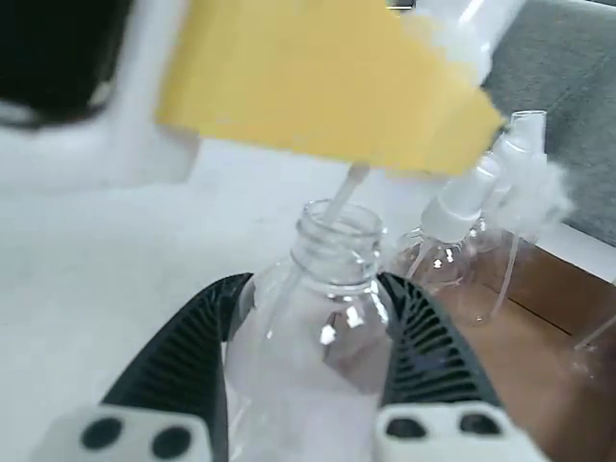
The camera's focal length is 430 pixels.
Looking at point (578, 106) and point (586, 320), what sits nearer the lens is point (586, 320).
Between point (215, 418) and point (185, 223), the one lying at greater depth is point (185, 223).
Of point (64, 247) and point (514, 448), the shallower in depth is point (514, 448).
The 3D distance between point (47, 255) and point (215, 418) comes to 11 inches.
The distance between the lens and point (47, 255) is 12 inches.
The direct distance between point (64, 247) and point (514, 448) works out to 13 inches.
